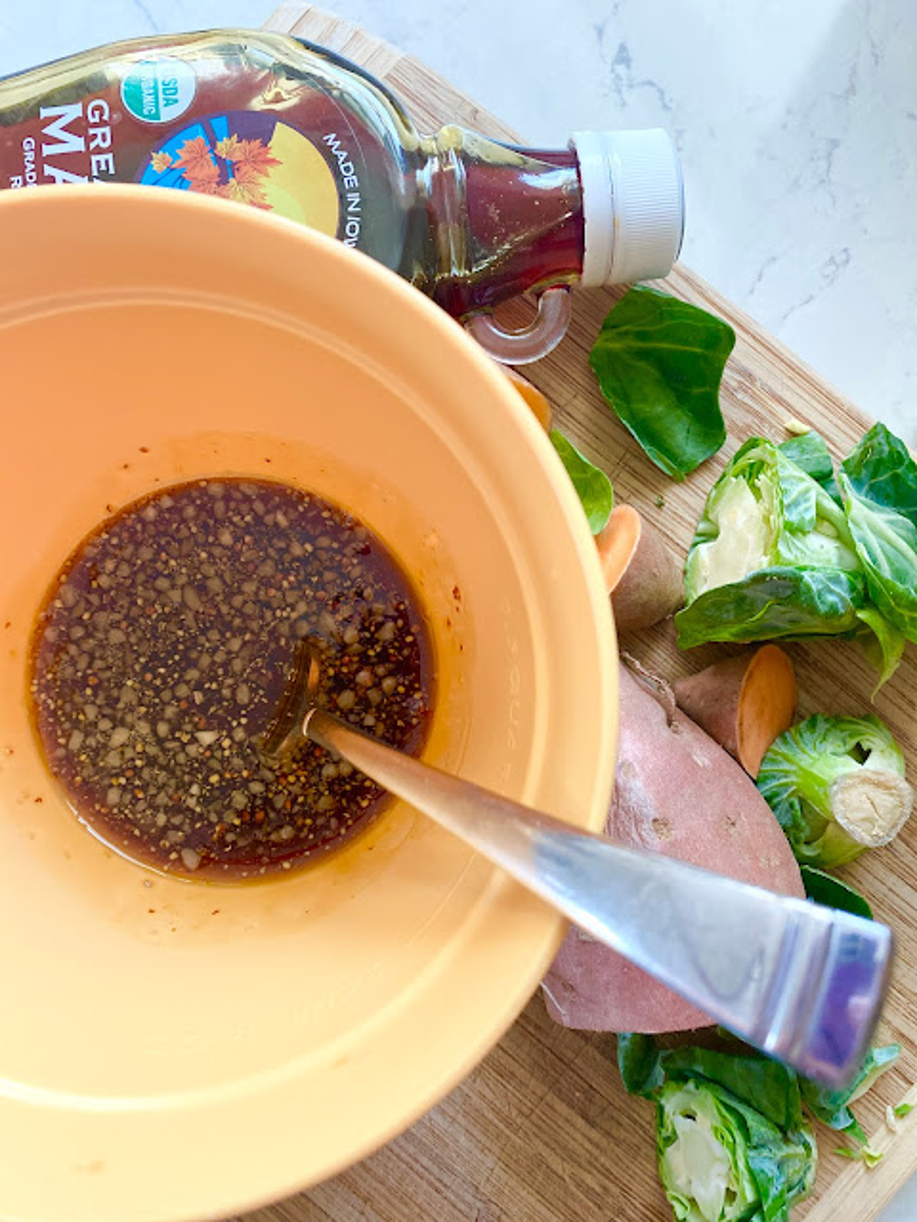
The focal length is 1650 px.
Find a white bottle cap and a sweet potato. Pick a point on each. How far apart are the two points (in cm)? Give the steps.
White bottle cap: at (629, 205), depth ~ 36.9 cm
Sweet potato: at (667, 823), depth ~ 36.7 cm
Gap across the image ~ 13.8 cm
Depth gap = 36.9 - 36.7 = 0.2 cm
Total distance = sqrt(gap across the image**2 + depth gap**2) = sqrt(13.8**2 + 0.2**2) = 13.8 cm
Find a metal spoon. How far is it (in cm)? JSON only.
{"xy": [652, 905], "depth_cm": 27.1}
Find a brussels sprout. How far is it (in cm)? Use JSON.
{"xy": [782, 558], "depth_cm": 37.9}
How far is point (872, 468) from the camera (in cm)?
39.3
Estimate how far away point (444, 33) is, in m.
0.451
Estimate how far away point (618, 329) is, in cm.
39.7
